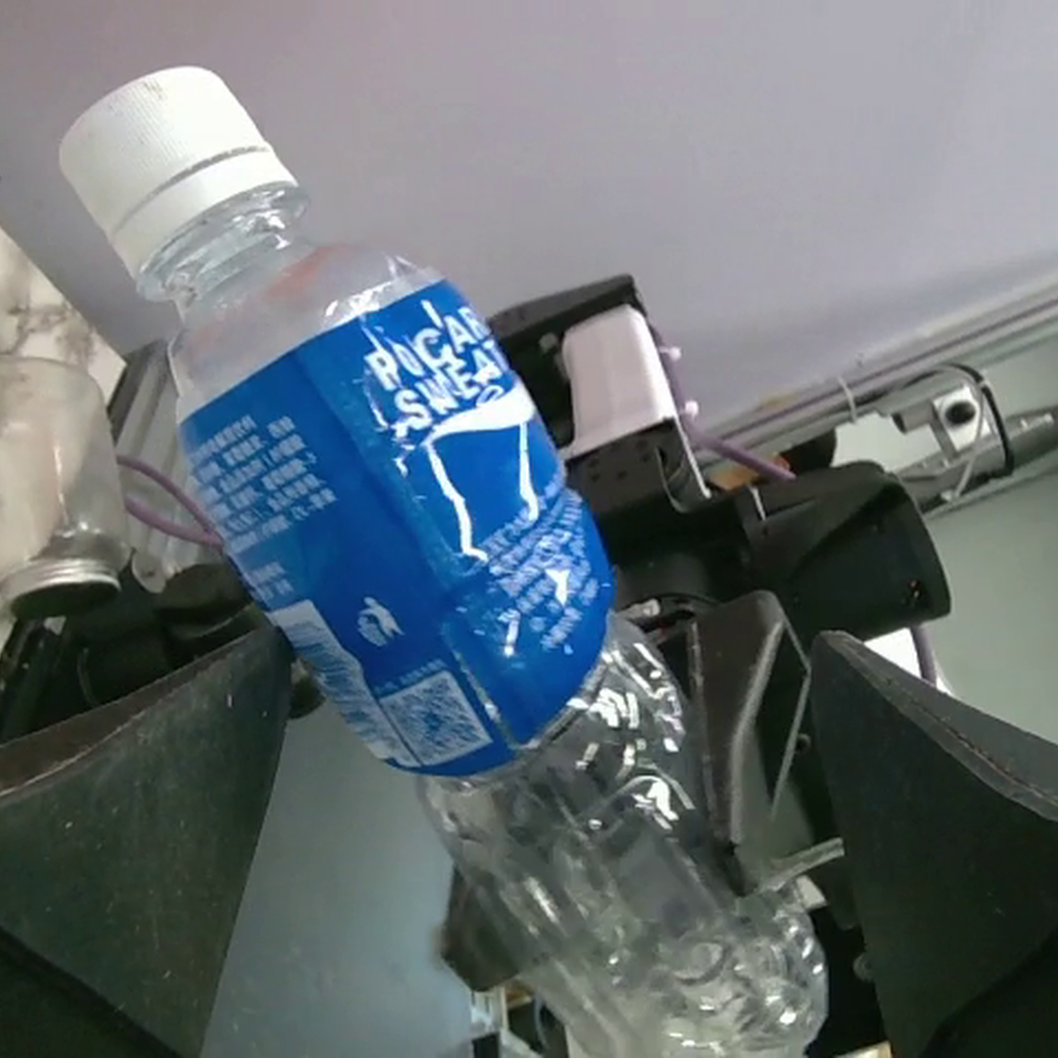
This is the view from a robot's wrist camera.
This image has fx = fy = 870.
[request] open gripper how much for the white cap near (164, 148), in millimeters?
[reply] about 29 mm
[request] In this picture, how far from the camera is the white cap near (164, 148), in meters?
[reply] about 0.131 m
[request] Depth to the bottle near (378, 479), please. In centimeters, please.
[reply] about 12.5 cm
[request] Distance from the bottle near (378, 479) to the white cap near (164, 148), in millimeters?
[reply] about 62 mm
